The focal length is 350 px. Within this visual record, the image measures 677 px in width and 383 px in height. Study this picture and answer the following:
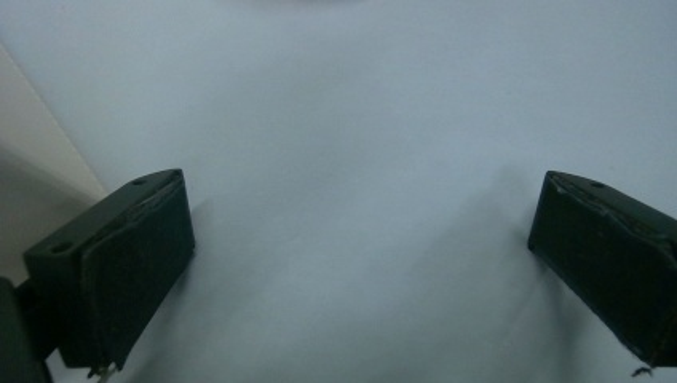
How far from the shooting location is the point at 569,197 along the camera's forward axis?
2.89 inches

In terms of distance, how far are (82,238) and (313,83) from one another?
83 mm

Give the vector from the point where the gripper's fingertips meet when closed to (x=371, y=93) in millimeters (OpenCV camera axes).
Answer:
(6, -28, 8)

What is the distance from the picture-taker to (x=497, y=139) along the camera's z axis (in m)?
0.111

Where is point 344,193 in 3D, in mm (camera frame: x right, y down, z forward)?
(2, 1, 102)

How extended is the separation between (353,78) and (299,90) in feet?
0.062

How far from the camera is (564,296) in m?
0.091

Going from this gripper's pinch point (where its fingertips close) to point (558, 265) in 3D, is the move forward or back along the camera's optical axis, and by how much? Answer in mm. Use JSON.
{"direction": "back", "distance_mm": 30}

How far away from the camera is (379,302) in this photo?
90mm

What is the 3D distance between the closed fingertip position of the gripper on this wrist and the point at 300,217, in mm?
22

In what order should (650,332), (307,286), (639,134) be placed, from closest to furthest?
(650,332) → (307,286) → (639,134)

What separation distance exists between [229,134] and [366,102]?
4.5 cm

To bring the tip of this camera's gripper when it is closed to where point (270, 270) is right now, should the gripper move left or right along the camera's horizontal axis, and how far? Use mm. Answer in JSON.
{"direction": "left", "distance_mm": 23}

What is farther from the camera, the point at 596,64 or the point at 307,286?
the point at 596,64

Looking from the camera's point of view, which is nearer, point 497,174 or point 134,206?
point 134,206

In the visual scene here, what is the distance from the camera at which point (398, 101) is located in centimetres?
11.5

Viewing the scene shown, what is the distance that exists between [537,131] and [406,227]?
2.21 inches

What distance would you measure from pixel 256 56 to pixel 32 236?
0.084 meters

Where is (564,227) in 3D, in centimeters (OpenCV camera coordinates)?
(4.9, 0.8, 7.5)

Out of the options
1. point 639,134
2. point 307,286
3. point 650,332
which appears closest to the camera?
point 650,332

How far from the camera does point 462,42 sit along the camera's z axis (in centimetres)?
12.6

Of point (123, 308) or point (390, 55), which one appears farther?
point (390, 55)

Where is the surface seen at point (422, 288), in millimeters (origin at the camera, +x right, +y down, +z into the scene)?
(22, 26, 92)

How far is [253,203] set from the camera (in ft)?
0.326

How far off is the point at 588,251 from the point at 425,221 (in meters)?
0.039

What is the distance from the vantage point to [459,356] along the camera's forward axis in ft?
0.281

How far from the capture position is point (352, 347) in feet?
0.281
